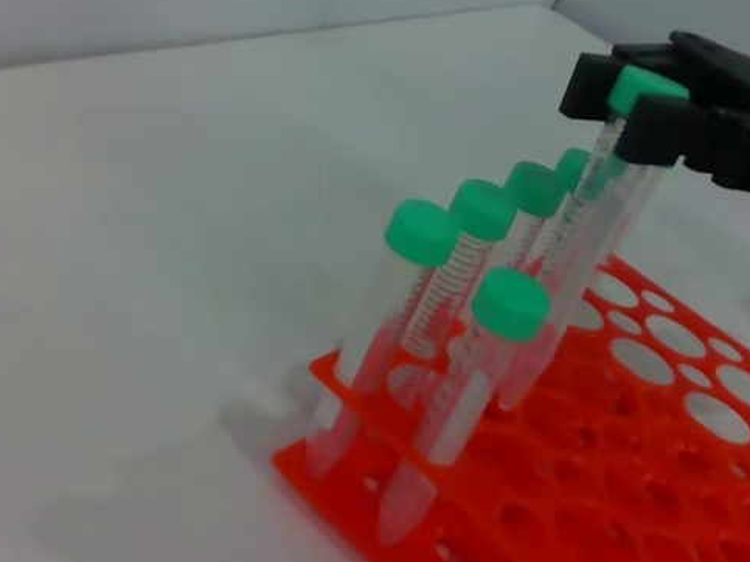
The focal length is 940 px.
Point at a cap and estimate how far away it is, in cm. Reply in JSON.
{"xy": [510, 303], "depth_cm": 26.1}
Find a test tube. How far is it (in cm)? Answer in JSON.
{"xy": [423, 233], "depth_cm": 27.3}
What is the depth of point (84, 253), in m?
0.395
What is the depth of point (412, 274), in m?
0.281
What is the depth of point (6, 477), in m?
0.297
